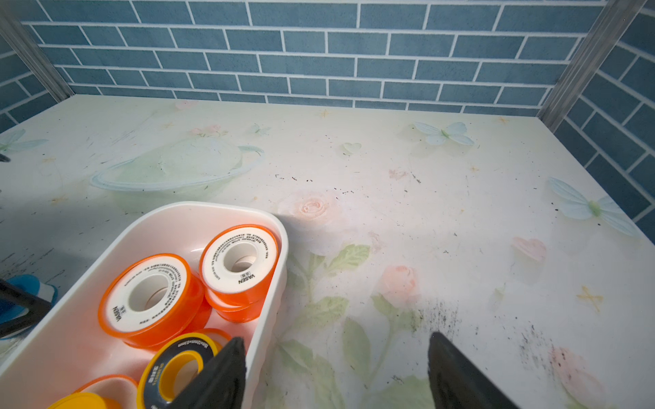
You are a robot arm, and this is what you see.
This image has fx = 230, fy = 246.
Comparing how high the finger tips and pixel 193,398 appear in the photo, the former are higher.
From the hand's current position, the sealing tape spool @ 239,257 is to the left.
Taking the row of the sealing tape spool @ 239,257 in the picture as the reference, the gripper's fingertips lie below it.
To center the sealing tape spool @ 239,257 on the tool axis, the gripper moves 3.8 inches to the left and 2.3 inches down.
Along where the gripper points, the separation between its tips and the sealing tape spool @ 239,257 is 5.2 inches.
